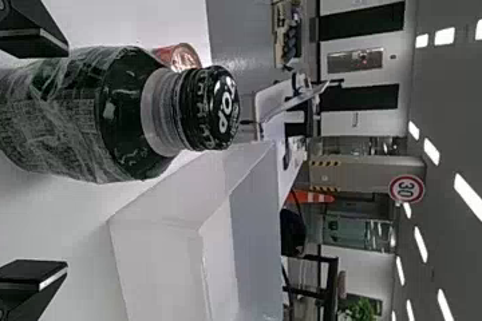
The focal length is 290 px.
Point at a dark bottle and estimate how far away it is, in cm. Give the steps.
Pixel: (76, 114)
Edges: (109, 46), (119, 181)
Size in the image = √((119 − 109)² + (181 − 46)²) = 135 px
True size ≈ 6.4 cm
Depth = focal length × true size ÷ size in the image = 290 × 6.4 ÷ 135 = 13.7 cm
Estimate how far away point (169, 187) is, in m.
0.291
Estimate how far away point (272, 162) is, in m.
0.430
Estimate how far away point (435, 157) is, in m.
6.011
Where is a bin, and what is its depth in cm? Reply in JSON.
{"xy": [157, 234], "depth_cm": 21.9}
